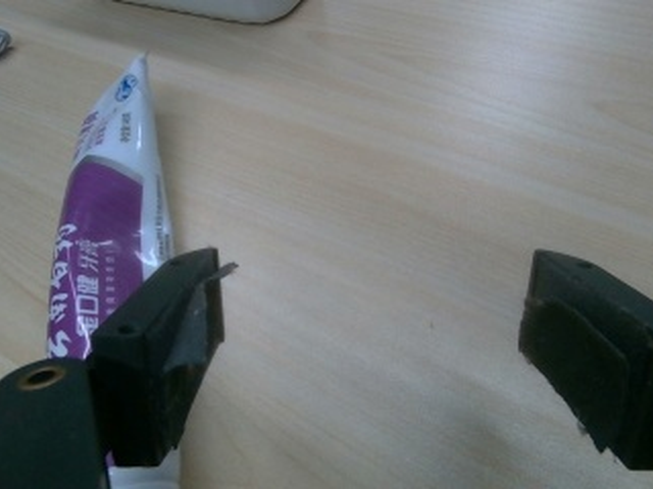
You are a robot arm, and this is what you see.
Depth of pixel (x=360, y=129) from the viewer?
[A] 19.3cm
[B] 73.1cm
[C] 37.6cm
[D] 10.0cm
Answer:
A
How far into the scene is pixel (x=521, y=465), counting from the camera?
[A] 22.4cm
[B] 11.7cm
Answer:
B
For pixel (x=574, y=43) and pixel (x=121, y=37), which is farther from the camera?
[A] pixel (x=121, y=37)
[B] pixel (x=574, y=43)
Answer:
A
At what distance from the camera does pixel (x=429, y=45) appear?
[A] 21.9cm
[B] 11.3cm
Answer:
A
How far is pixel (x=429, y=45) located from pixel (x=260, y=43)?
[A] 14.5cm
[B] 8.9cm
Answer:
B
